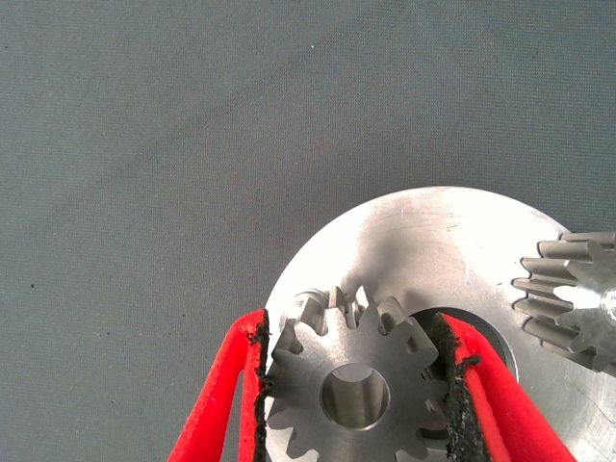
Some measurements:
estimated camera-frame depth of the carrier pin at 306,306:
3.8in
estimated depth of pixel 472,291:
5.1in
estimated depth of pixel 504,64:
5.5in
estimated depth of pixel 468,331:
3.2in
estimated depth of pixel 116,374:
5.6in
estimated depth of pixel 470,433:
2.7in
